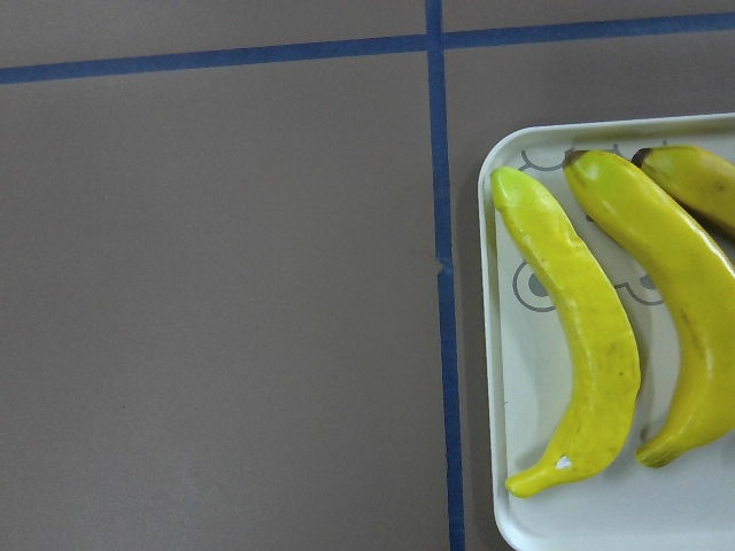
Depth estimate for point <454, 274>, please. Give it in inches. Answer in JSON.
Answer: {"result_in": 13.1}
How far back from the lens is point <627, 145>? Give it in inches. Answer in JSON.
Answer: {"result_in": 12.7}
What's nearer the camera in this picture, point <6, 273> or point <647, 163>? Answer in JSON.
Answer: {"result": "point <647, 163>"}
depth from camera for point <293, 214>
Give it in inches. Answer in JSON.
Answer: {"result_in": 13.2}
Looking at this photo, what's the depth of point <708, 470>? Give it in inches. Answer in JSON.
Answer: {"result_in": 13.1}
If I'm looking through this camera, how far away is point <512, 526>? Give it in inches. Answer in JSON.
Answer: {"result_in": 13.2}
Estimate, in the real 3D scene, the distance from point <627, 145> to point <708, 470>. Give it in inches. Answer in JSON.
Answer: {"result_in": 8.2}
